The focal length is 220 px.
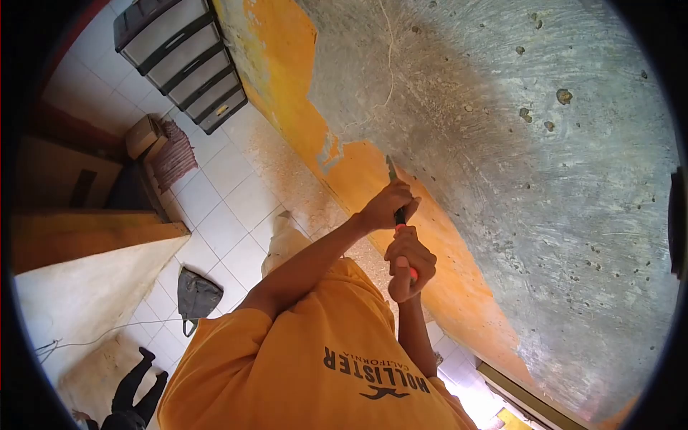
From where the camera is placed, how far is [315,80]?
1.628 ft

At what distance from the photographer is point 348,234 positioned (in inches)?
17.50

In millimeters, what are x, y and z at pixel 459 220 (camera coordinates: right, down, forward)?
(254, -6, 464)

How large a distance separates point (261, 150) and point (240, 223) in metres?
0.521

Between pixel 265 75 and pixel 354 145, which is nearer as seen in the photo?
pixel 354 145

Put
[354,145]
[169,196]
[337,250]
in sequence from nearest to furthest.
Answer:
[337,250]
[354,145]
[169,196]

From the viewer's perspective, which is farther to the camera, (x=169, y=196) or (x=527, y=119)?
(x=169, y=196)

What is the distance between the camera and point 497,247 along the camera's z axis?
39.1 cm

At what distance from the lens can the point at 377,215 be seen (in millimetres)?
449

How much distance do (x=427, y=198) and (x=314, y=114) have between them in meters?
0.477

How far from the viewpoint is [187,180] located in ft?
4.128

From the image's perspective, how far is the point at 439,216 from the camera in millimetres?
530

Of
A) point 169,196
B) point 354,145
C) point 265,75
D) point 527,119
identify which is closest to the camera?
point 527,119

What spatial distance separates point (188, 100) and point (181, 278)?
1225mm

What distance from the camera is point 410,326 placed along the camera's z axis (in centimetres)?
35.7

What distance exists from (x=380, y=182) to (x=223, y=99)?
1.177 metres

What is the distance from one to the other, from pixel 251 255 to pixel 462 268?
1.290 metres

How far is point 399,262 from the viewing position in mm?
294

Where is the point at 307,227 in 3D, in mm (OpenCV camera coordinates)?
(-278, 30, 1463)

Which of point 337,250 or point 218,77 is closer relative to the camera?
point 337,250

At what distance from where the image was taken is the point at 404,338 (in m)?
0.372

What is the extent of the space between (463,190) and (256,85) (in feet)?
3.826

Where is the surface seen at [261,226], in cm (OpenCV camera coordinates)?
(-59.2, 2.1, 140.3)
